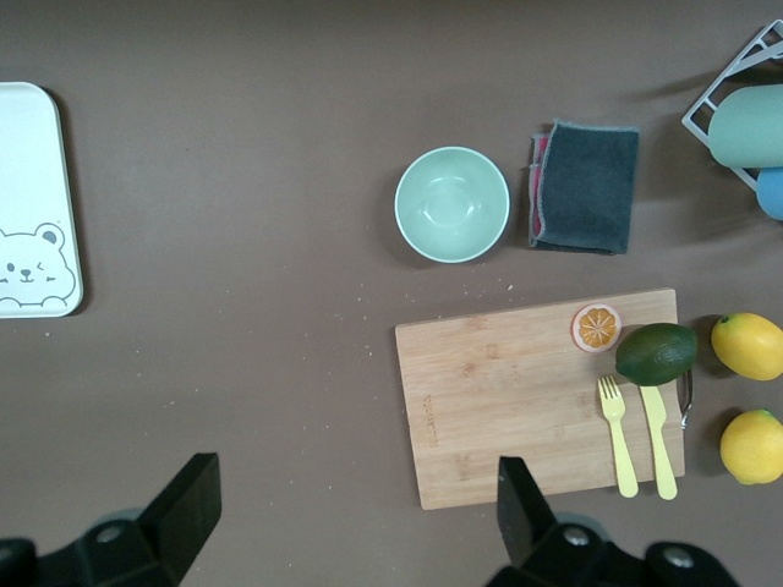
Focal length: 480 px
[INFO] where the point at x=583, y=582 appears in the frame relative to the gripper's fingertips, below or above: below
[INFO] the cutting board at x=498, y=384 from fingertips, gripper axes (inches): 5.4 right, 3.6 down, 15.3 forward
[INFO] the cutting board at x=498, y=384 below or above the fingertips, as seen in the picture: above
